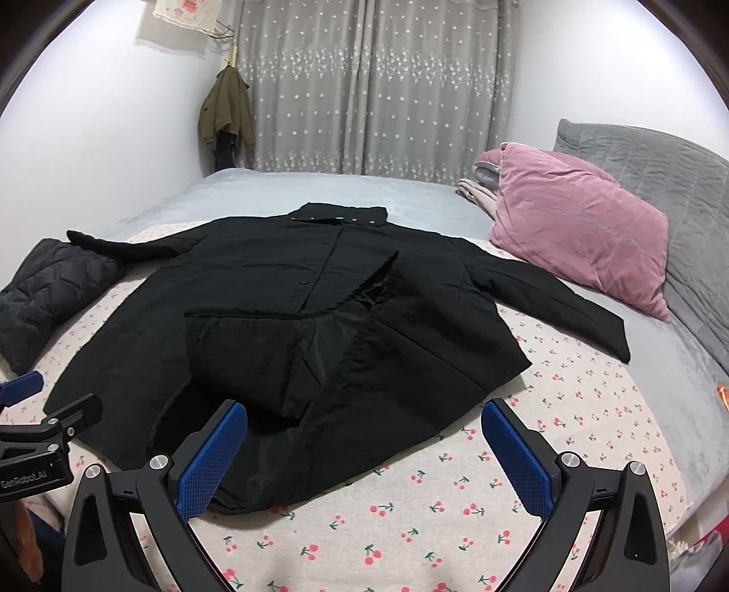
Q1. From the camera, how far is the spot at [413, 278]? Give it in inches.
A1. 9.9 in.

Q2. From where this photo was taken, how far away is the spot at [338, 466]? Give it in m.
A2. 0.200 m.

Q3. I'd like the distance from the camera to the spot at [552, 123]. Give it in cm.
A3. 138.1 cm.

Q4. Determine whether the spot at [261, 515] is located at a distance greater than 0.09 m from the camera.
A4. Yep.

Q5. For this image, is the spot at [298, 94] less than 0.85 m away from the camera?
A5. Nope.

